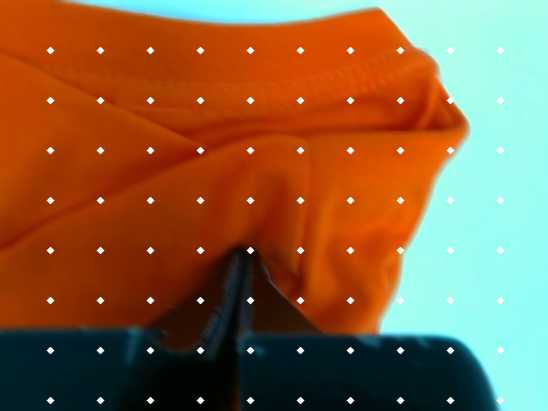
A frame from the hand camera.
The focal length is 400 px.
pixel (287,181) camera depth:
14.0 cm
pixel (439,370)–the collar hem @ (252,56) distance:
12.9 cm
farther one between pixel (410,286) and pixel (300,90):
pixel (410,286)
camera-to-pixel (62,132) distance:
11.9 cm
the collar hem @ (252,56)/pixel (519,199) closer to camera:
the collar hem @ (252,56)
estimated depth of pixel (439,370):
3.1 cm
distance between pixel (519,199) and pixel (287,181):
15.7 cm
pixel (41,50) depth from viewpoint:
11.9 cm
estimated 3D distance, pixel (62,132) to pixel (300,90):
8.1 cm
